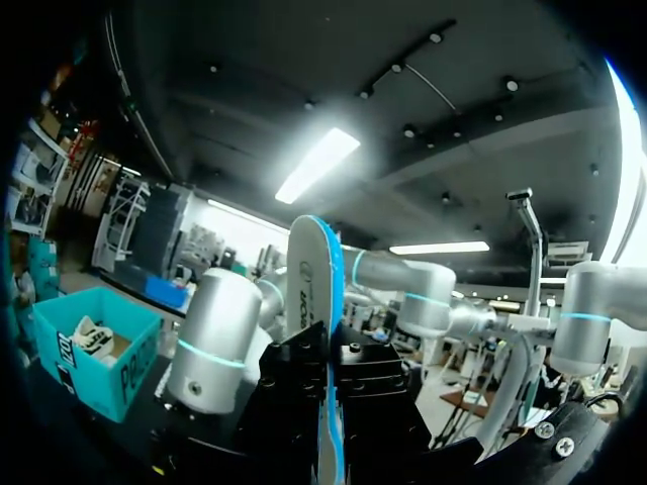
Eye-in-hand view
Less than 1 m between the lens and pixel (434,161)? No.
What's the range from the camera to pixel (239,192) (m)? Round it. 4.3
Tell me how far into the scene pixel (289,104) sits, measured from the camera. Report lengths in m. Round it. 2.0
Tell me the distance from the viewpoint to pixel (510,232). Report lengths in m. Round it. 2.9
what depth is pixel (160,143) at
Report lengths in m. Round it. 2.9
